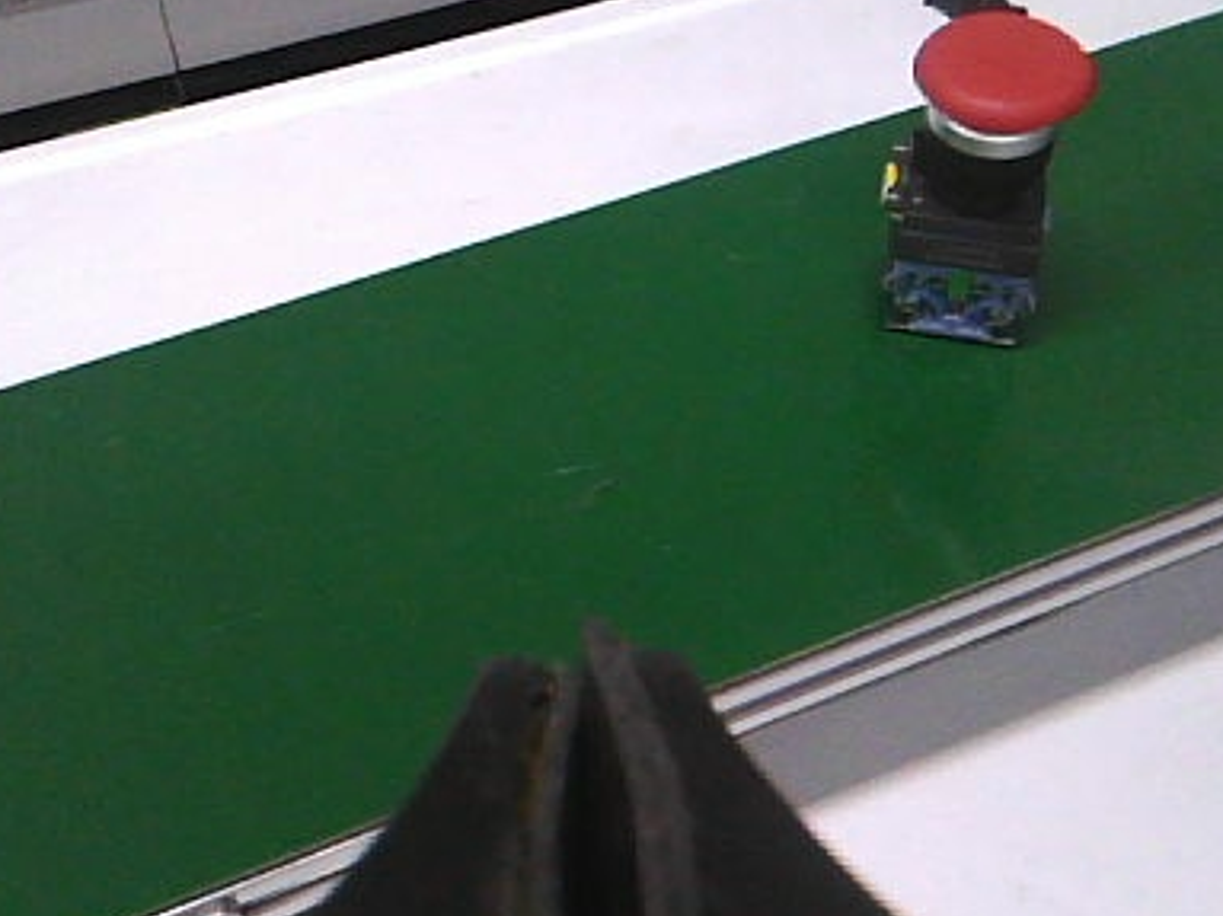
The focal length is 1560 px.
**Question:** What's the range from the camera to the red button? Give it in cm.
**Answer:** I'd say 33.7 cm.

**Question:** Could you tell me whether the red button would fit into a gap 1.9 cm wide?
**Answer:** no

